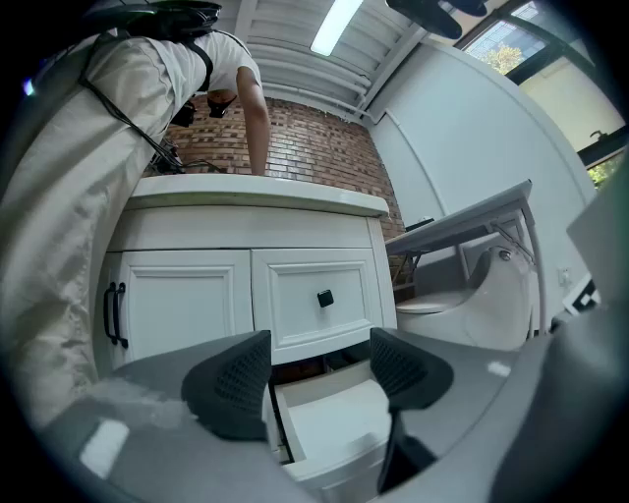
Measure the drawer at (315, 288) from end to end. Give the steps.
Real size: about 22.1 cm
Edge pixels: (312, 248), (321, 354)
Apparent size = sqrt((321 - 312)^2 + (354 - 248)^2) = 106 px
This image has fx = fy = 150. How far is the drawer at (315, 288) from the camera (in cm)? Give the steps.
Depth = focal length * real size / apparent size = 150 * 22.1 / 106 = 31.3 cm
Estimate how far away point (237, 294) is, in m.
0.244
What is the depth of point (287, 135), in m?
1.031
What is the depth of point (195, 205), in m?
0.252
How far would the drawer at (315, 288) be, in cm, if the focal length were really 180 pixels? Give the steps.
Depth = focal length * real size / apparent size = 180 * 22.1 / 106 = 37.5 cm
